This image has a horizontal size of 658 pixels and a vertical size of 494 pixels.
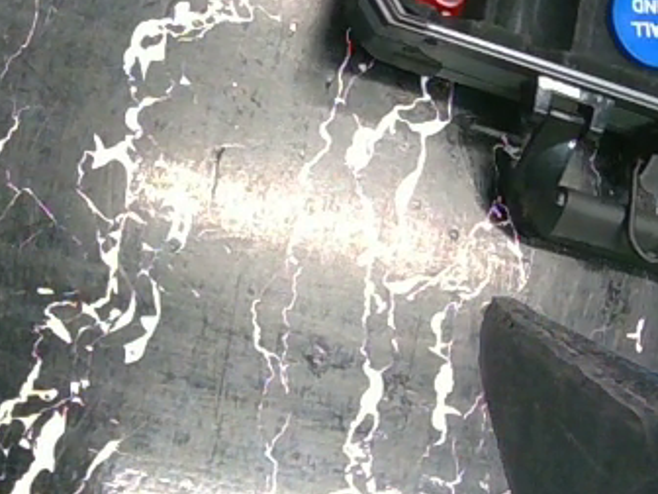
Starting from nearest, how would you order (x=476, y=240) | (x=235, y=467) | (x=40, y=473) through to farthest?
(x=40, y=473) → (x=235, y=467) → (x=476, y=240)

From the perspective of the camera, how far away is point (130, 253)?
0.35 m

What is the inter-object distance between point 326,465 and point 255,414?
38mm

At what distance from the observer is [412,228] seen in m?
0.39

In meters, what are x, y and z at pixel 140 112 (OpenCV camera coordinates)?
(-0.083, -0.058, 0.360)

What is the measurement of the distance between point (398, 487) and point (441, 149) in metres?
0.15

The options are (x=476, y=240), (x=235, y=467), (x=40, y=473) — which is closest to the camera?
(x=40, y=473)

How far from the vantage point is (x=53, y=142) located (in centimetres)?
34.9

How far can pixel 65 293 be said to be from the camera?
0.35m

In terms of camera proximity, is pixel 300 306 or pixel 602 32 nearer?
pixel 300 306

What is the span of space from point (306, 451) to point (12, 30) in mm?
221

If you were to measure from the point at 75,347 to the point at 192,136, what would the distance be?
0.10 meters

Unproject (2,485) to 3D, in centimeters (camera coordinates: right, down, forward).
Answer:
(-13.2, 9.6, 33.3)

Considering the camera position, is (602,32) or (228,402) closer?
(228,402)

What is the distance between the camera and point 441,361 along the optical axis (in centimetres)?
39.1

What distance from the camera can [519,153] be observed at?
0.41 m

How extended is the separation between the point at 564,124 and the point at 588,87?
0.02m

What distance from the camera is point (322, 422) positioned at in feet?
1.23

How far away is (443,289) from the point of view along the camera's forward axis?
394 mm

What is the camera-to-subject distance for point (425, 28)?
1.158 ft

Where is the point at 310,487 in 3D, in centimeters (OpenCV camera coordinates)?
(-0.9, 10.3, 36.9)

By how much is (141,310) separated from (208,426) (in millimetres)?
56

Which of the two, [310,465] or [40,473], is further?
[310,465]
